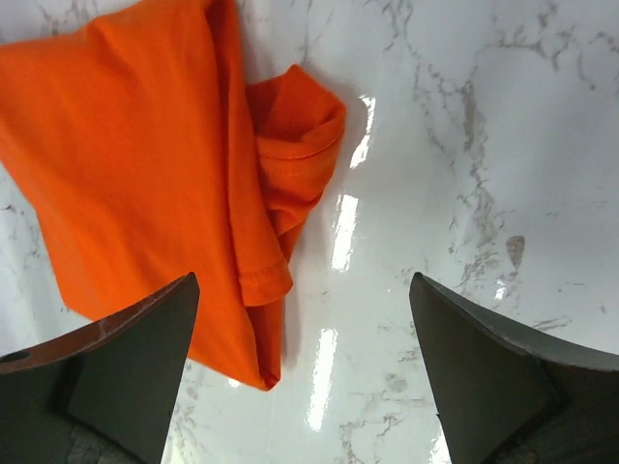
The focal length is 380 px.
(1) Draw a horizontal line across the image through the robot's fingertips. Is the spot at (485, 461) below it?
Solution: Yes.
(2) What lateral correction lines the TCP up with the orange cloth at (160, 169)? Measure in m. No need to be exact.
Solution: That's 0.08 m to the left.
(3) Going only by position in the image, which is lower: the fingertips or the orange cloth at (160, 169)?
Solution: In the image, the fingertips appear lower than the orange cloth at (160, 169).
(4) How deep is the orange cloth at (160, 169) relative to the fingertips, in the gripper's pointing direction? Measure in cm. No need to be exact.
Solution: Estimated 8 cm.
